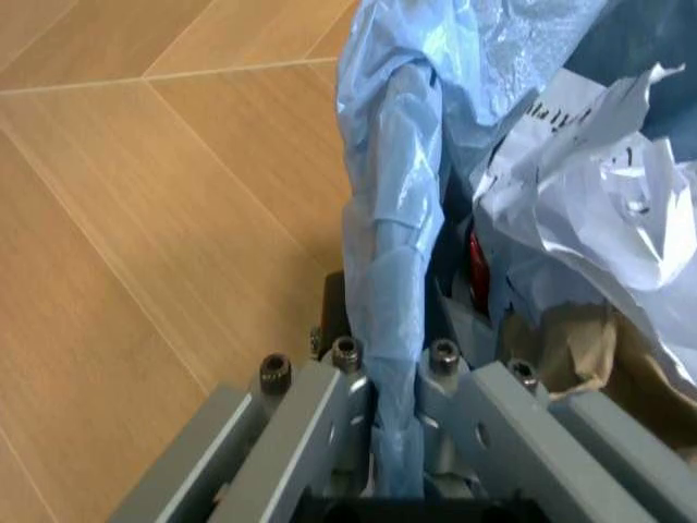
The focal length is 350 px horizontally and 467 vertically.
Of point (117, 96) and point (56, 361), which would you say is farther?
point (117, 96)

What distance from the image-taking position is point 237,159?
0.406 m

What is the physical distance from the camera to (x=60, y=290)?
14.24 inches

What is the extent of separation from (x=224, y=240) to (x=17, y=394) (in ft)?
0.724

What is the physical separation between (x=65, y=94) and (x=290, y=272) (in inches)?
13.31

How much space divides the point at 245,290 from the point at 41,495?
22.2 cm

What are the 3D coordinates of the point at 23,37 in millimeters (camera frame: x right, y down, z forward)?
(-418, -220, 455)

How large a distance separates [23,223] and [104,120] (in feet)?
0.398

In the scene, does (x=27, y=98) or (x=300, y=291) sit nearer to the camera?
(x=300, y=291)

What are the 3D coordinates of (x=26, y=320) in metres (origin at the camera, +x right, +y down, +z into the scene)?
(-0.323, 0.043, 0.353)

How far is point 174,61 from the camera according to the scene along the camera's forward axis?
0.443 m

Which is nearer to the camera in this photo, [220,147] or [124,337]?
[124,337]

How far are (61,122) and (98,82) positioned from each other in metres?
0.056

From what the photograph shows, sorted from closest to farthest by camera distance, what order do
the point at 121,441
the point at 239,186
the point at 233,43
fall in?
the point at 121,441 < the point at 239,186 < the point at 233,43

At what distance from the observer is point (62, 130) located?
41.8 centimetres

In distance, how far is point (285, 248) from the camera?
37.5 centimetres

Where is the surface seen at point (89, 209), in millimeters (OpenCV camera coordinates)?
(-284, -45, 388)

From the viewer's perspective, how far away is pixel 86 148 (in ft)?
1.347

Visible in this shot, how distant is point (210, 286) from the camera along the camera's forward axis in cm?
36.2

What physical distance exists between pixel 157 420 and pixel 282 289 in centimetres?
14.8

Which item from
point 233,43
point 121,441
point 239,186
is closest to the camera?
point 121,441

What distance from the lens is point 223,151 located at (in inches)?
16.07

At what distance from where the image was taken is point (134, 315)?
1.161ft
